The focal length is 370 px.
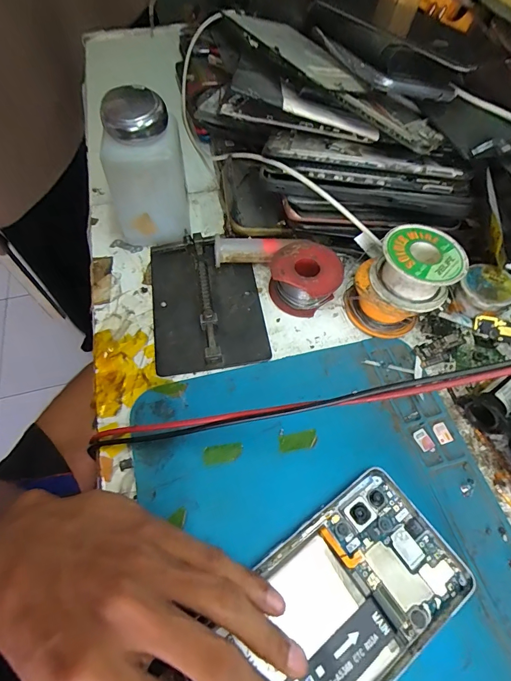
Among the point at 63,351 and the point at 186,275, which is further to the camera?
the point at 63,351

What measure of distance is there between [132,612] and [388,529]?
0.430ft

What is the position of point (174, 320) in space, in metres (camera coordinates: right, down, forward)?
(-0.060, -0.015, 0.269)

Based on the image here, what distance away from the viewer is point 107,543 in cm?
17.0

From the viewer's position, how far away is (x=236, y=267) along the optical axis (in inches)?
11.67

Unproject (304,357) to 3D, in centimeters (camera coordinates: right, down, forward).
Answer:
(3.4, 1.2, 25.7)

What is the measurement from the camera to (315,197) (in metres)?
0.281

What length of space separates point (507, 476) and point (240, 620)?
17.4 cm

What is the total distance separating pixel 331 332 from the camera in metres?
0.271

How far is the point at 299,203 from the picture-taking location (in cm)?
28.1

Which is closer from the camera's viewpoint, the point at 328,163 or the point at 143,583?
the point at 143,583

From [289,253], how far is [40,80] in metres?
0.420

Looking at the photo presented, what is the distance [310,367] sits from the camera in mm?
252

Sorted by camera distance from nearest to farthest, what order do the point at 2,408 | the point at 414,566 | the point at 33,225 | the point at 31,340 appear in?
the point at 414,566 → the point at 33,225 → the point at 2,408 → the point at 31,340

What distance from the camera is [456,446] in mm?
228

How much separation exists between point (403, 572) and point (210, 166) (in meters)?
0.359

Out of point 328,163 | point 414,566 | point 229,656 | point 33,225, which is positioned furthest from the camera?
point 33,225

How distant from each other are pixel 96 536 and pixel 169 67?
0.667 m

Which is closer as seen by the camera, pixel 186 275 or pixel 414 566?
pixel 414 566

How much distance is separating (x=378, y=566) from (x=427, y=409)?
0.328ft

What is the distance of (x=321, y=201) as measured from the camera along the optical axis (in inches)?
11.03

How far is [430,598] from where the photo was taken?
0.183 meters

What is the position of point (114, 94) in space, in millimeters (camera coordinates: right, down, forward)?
(-92, -161, 241)
